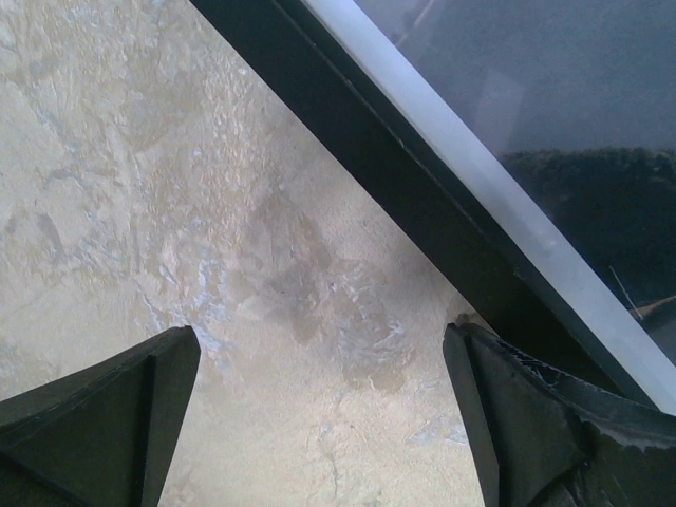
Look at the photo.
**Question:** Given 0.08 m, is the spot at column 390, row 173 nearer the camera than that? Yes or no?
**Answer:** No

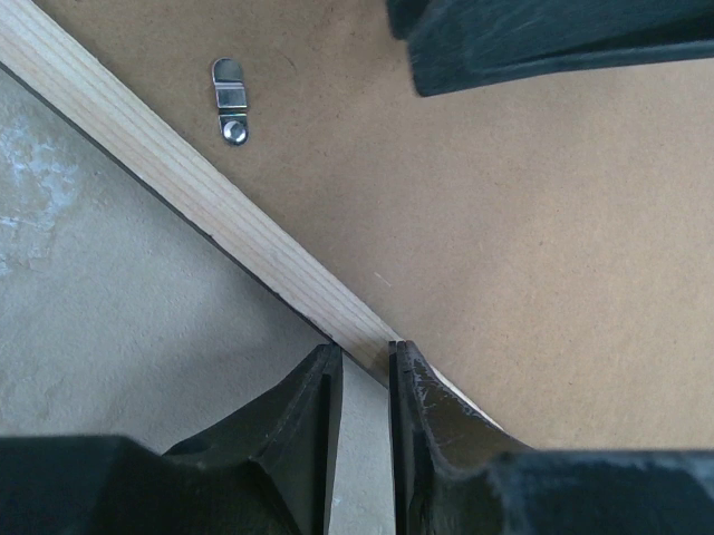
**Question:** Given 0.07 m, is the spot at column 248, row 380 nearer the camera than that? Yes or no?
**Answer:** No

